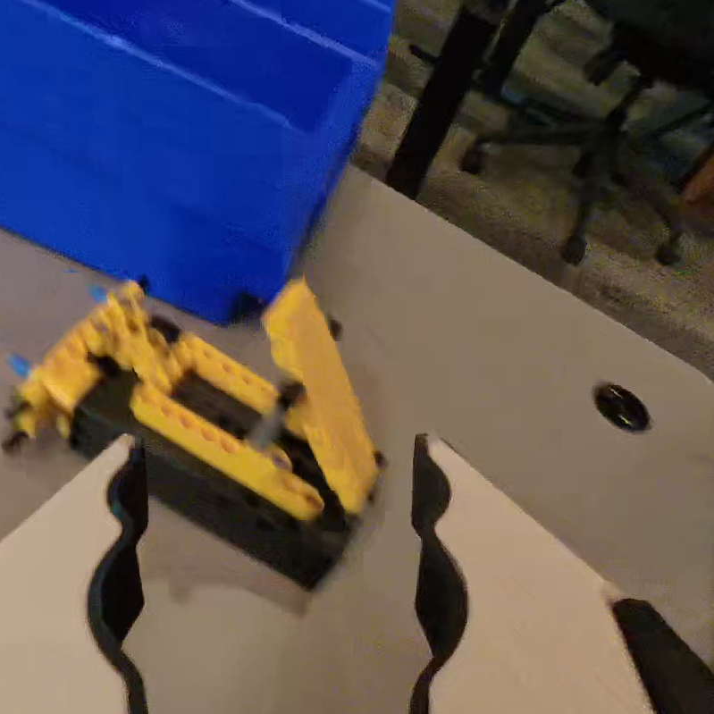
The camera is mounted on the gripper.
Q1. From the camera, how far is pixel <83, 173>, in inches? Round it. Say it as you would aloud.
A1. eleven inches

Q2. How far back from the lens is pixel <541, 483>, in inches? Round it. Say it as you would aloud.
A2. thirteen inches

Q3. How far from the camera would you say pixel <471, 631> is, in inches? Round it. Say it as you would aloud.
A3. three inches

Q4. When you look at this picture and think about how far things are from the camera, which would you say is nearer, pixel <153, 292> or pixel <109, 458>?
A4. pixel <109, 458>

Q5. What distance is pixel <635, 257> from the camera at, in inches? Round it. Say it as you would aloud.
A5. ninety inches

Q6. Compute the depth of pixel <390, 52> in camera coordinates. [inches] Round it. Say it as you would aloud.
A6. one hundred four inches

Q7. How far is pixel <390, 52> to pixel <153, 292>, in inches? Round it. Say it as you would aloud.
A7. ninety-eight inches

